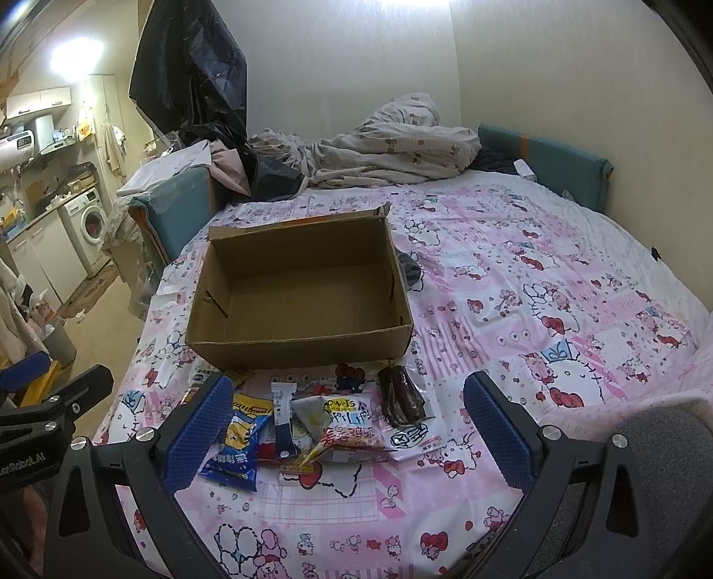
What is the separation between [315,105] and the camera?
146.0 cm

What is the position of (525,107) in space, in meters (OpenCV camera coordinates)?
(0.867, -0.926, 1.014)

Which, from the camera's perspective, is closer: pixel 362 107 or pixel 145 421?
pixel 145 421

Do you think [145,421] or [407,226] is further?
[407,226]

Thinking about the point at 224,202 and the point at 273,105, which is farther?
the point at 273,105

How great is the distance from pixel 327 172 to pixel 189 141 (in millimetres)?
675

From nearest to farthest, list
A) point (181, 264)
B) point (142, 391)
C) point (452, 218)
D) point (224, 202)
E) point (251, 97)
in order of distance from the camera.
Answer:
point (142, 391), point (181, 264), point (452, 218), point (224, 202), point (251, 97)

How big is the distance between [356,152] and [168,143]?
3.053 feet

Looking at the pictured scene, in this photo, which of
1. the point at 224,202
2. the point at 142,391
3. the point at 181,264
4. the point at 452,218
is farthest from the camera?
the point at 224,202

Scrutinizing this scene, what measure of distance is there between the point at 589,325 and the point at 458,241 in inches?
13.49

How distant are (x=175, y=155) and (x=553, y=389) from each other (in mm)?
1396

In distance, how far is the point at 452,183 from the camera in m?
1.06

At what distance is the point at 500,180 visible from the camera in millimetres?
1043

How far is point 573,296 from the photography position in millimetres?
414

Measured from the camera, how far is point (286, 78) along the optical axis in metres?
1.34

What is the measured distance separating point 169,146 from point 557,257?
1.57 m

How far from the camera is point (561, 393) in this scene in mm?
268

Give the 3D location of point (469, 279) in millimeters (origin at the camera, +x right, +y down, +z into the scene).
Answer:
(208, -19, 490)

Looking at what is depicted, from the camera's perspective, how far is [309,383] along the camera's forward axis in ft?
1.13

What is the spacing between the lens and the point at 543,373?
0.992 feet

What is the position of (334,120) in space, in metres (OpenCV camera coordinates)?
(-0.132, -1.057, 1.524)

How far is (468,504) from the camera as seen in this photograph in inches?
7.72

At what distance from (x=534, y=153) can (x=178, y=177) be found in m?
1.42
